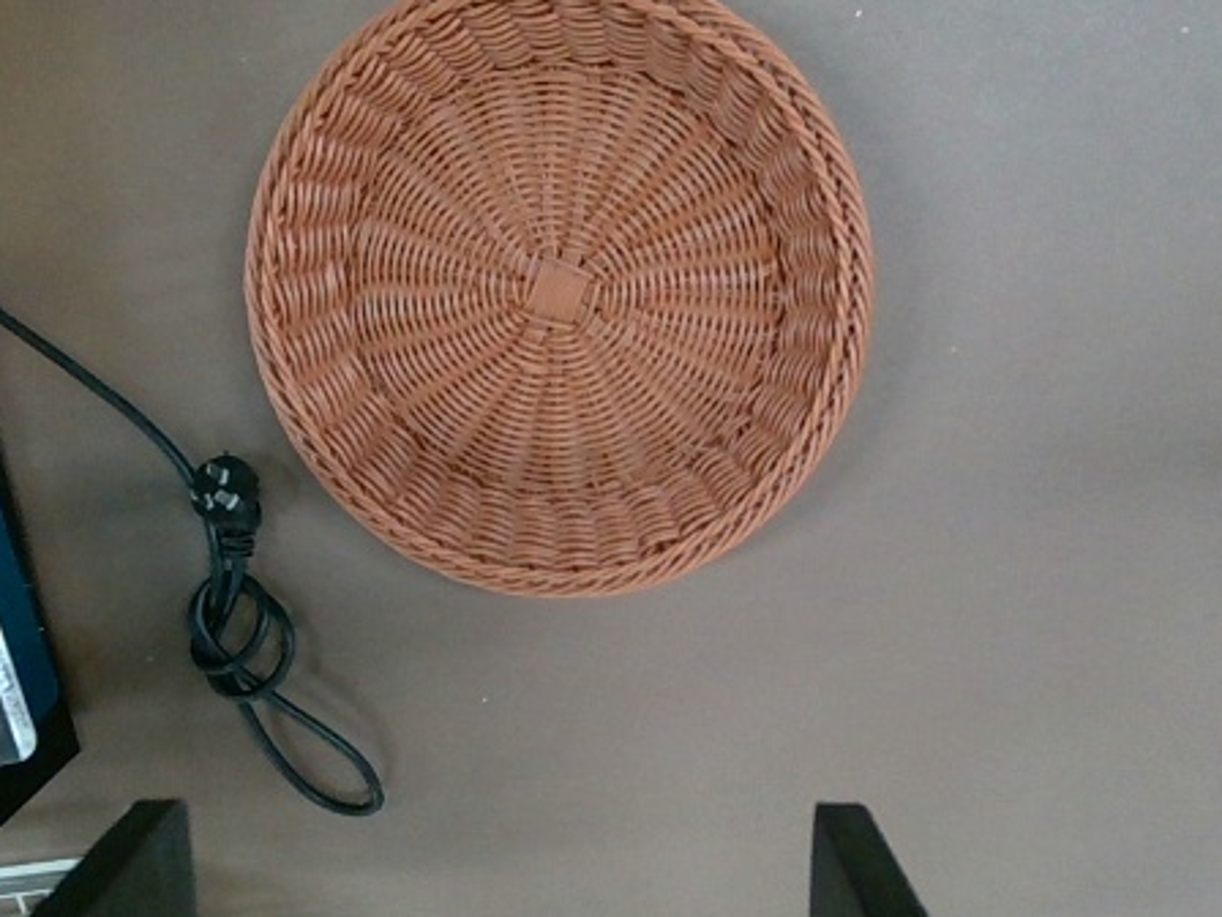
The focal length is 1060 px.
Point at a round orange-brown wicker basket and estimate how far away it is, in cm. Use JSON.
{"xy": [560, 241], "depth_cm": 52.0}
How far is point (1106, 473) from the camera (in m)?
0.55
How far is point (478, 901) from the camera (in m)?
0.65
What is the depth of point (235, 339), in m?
0.56
